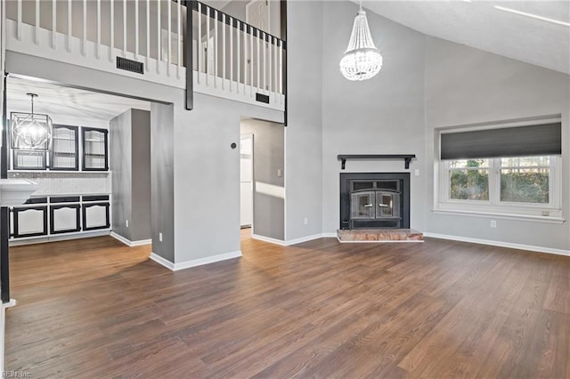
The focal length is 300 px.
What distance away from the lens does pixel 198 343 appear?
2109 mm

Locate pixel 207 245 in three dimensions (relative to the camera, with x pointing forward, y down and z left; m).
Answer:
(4.15, 0.77, 1.07)

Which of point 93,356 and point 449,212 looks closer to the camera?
point 93,356

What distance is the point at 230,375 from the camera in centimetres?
177

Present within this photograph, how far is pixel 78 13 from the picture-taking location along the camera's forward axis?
4.66m

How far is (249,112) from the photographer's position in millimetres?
4621

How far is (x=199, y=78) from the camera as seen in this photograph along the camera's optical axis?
3.98 meters

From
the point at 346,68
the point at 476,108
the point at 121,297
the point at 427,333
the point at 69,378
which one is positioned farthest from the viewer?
the point at 476,108

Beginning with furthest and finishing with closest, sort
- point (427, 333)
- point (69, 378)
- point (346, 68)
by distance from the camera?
point (346, 68)
point (427, 333)
point (69, 378)

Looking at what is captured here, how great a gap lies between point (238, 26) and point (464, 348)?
4.59 metres

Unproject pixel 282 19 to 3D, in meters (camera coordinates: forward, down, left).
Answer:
(5.13, -2.92, 0.04)

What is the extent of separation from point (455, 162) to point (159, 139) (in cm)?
516

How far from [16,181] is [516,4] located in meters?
4.22

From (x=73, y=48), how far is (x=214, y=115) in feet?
5.48

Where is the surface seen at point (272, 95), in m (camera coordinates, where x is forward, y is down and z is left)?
(4.90, -1.54, 0.21)

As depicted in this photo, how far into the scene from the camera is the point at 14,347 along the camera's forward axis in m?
2.05

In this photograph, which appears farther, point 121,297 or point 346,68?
point 346,68

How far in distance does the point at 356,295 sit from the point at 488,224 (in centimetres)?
351

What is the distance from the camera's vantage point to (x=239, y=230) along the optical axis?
452cm

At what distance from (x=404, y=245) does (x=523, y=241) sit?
1.80m

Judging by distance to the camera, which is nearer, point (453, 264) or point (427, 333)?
point (427, 333)

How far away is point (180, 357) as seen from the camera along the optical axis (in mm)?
1955

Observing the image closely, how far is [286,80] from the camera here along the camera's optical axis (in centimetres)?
513
